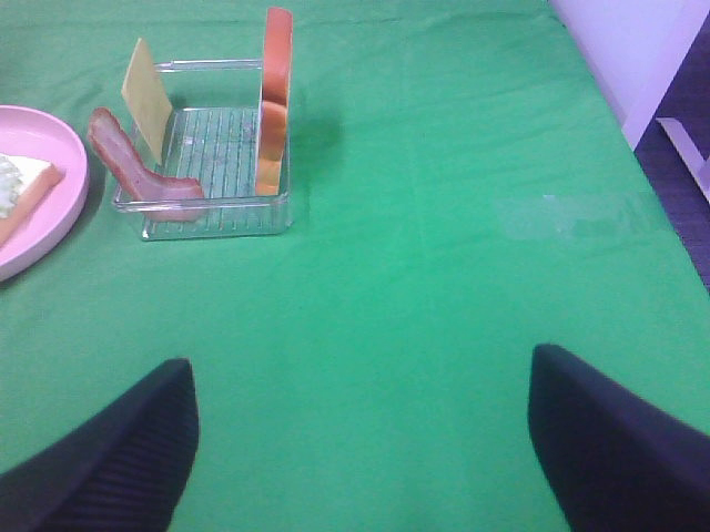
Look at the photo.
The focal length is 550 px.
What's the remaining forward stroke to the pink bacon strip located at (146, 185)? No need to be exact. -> Around 34 cm.
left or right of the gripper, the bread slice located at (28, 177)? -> Left.
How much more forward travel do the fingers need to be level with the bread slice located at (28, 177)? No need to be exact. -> Around 36 cm.
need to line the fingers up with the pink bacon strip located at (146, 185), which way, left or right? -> Left.
